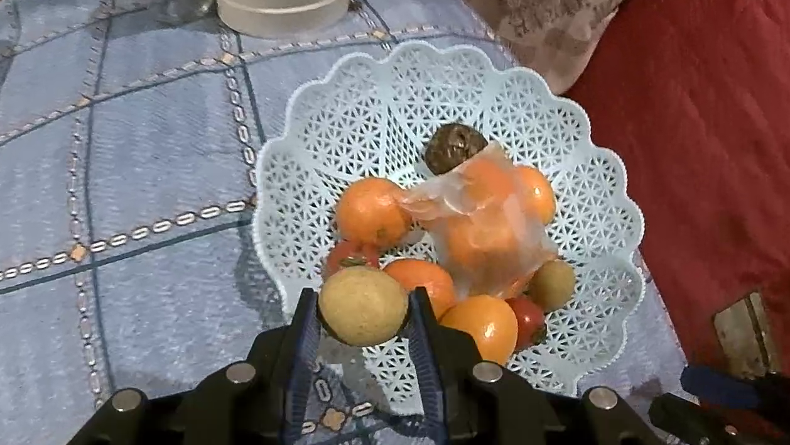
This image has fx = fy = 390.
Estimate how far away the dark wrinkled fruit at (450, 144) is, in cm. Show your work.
Physical size ~ 3.8 cm
Endpoints: (424, 161), (476, 129)
Size in the image = sqrt((476 - 424)**2 + (161 - 129)**2) = 61 px
Depth = focal length * physical size / size in the image = 390 * 3.8 / 61 = 24.3 cm
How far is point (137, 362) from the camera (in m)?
0.170
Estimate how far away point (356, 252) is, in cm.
18.2
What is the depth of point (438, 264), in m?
0.186
